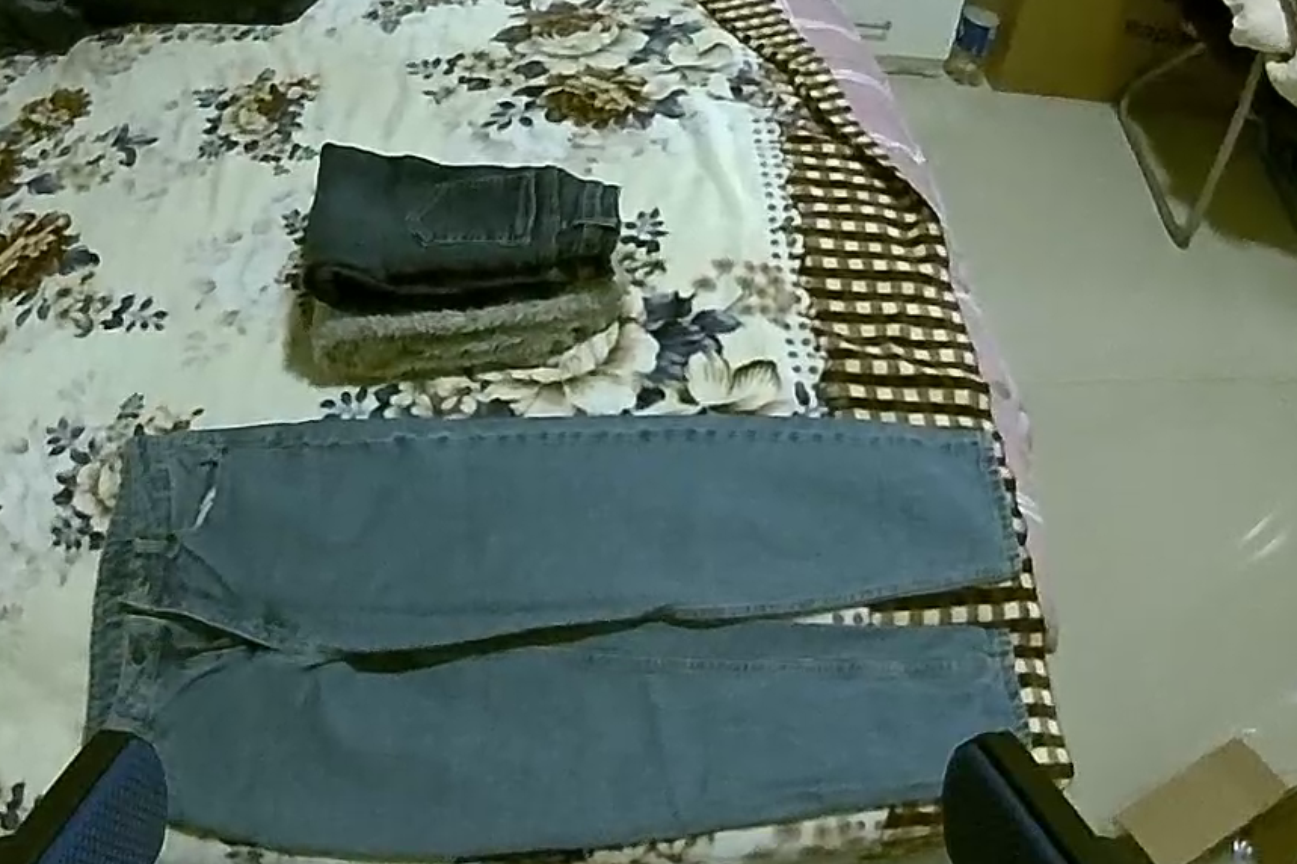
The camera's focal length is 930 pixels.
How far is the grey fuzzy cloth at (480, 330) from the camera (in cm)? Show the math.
Physical size ≈ 35.1 cm
Opposite edges: (294, 343), (618, 321)
Size in pixels = √((618 − 294)² + (343 − 321)²) = 325 px
Depth = focal length × physical size / size in pixels = 930 × 35.1 / 325 = 100.4 cm
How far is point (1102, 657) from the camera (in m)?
1.31
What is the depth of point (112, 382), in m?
0.97
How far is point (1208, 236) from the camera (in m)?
1.73
